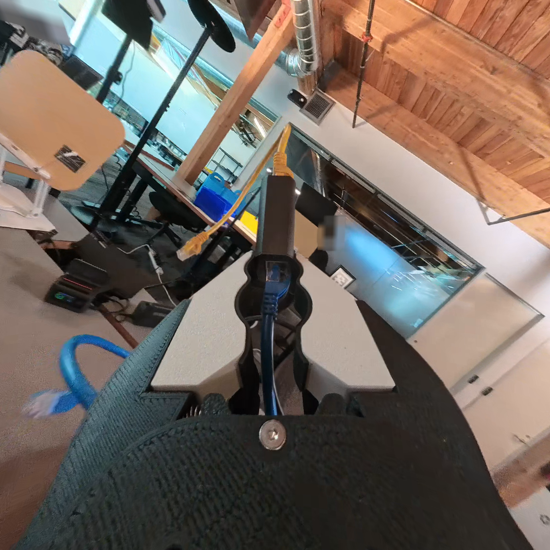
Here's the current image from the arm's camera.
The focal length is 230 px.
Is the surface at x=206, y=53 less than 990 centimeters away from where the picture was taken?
yep

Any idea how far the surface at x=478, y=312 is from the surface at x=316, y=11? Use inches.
Roughly 163.2 inches in a straight line.

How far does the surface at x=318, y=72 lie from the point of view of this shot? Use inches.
Maybe 134.3 inches.

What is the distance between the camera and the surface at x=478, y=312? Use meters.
It's roughly 3.375 meters from the lens.

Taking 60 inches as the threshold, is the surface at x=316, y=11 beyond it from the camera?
yep

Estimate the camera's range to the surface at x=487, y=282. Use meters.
Looks like 3.326 meters.

